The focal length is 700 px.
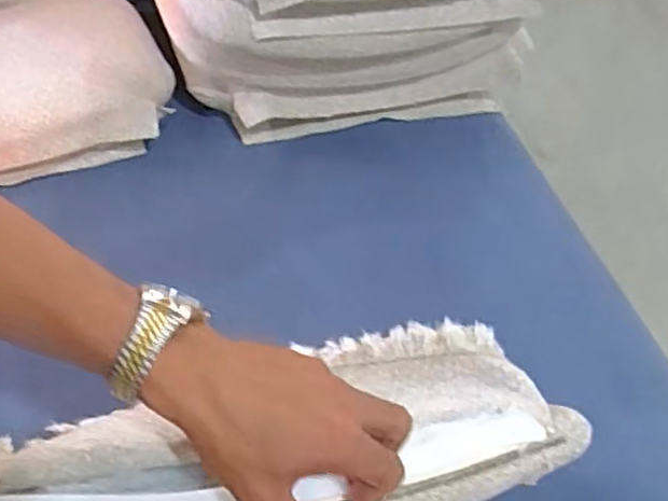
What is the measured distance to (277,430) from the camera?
34.4cm

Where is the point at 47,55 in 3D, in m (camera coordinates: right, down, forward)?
(-0.325, -0.221, 0.738)

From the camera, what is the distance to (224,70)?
73.0cm

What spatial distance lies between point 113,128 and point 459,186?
0.40m

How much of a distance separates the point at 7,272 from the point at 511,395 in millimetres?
322

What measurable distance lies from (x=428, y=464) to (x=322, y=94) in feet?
1.62

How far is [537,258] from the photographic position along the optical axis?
80.7 centimetres

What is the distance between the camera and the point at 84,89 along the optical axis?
27.99 inches

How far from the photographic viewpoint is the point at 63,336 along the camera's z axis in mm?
336

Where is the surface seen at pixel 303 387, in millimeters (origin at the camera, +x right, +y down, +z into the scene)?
(-18, 69, 358)

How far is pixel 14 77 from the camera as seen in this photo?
706mm

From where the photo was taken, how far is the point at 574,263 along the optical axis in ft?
2.66

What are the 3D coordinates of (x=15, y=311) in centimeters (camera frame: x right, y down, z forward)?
(-16.0, 3.1, 32.8)

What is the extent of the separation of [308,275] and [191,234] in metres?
0.14

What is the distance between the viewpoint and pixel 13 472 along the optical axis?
36.7 cm

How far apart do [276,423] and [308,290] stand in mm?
419

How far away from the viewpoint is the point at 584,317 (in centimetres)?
78.6
